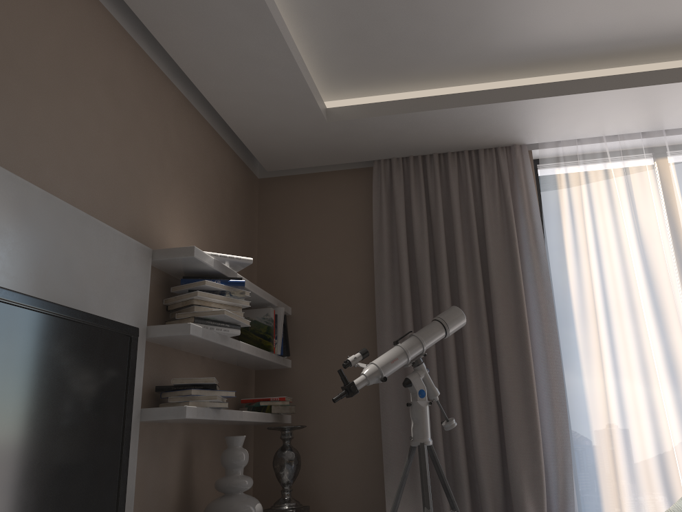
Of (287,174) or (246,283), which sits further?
(287,174)

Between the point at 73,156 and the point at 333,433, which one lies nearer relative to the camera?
the point at 73,156

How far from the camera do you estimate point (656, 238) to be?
3363 millimetres

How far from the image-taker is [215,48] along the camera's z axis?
2.81 m

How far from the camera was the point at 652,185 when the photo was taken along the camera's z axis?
3.54m

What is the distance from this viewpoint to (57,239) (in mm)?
2085

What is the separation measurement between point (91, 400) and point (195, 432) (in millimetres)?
1115

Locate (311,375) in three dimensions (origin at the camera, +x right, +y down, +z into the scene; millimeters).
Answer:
(-178, 723, 3719)

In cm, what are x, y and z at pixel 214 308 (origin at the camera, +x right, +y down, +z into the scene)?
(-56, 23, 278)

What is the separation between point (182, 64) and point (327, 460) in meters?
2.28

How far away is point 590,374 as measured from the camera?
3.26 m

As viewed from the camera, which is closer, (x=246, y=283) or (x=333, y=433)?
(x=246, y=283)

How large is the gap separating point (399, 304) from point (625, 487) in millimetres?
1603

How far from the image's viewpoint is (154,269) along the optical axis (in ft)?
9.03

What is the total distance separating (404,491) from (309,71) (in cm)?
228

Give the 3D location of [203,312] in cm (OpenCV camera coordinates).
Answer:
(-59, 25, 271)

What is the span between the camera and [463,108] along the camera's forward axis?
3301mm

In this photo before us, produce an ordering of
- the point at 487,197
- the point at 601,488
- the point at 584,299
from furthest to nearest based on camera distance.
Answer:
the point at 487,197, the point at 584,299, the point at 601,488

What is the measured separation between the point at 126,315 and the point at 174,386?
393 mm

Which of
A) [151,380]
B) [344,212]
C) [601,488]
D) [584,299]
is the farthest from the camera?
[344,212]

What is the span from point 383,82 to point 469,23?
649mm

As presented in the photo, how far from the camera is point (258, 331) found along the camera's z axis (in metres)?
3.45

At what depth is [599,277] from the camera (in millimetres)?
3457
